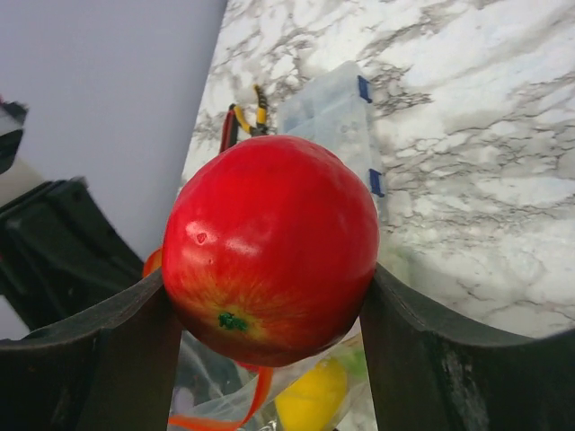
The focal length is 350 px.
hey which is further back, the point at <275, 120> or the point at <81, 39>
Reply in plain English.
=> Given the point at <275, 120> and the point at <81, 39>, the farther one from the lens is the point at <81, 39>.
If I'm looking through this camera, how far away is the point at <371, 105>? Reply in plain English.
=> The camera's distance to the point at <371, 105> comes out to 42.2 centimetres.
Roughly how far is the point at <362, 30> from the point at <81, 39> in the actual scene? Reply in plain English.
=> distance from the point at <362, 30> to the point at <81, 39> is roughly 54.2 centimetres
Which of the point at <362, 30> or the point at <216, 134> is the shorter distance from the camera? Reply in plain English.
=> Of the point at <216, 134> and the point at <362, 30>, the one nearer the lens is the point at <362, 30>.
Along the viewing direction, how far away is the point at <95, 222>? Reply in plain English.
=> Looking through the camera, the point at <95, 222> is about 24.2 centimetres away.
does the camera sit more than 60 centimetres from the point at <466, 181>
=> Nope.
Please give distance of the point at <216, 134> from the point at <371, 105>. Reply in plain English.
=> The 3D distance between the point at <216, 134> and the point at <371, 105> comes to 37.2 centimetres.
